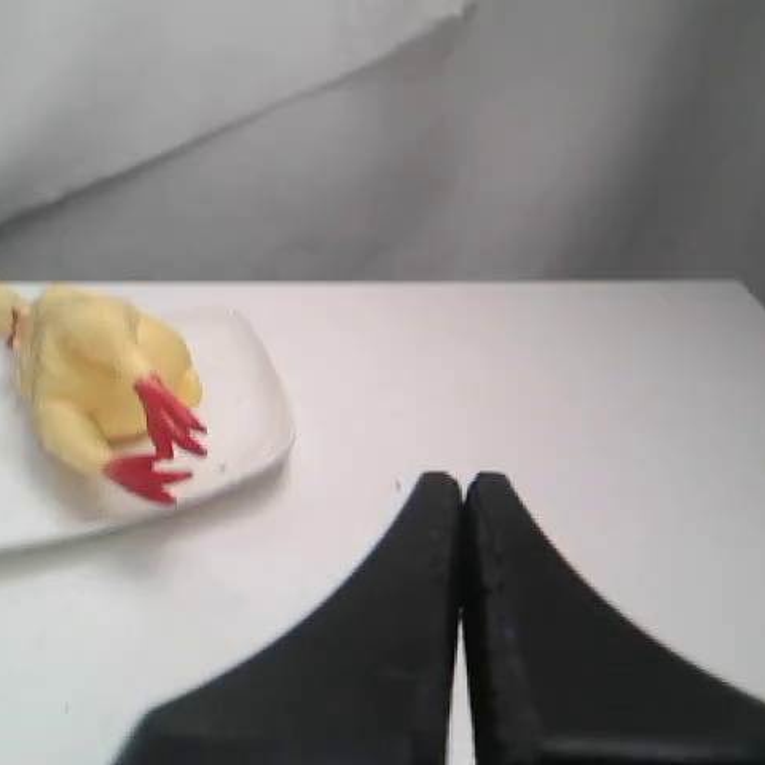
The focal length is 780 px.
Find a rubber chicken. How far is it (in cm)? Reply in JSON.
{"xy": [105, 375], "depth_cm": 43.0}
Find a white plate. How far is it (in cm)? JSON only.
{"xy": [13, 501], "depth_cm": 41.8}
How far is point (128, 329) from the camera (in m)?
0.42
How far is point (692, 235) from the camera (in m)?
0.92
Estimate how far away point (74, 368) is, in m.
0.43
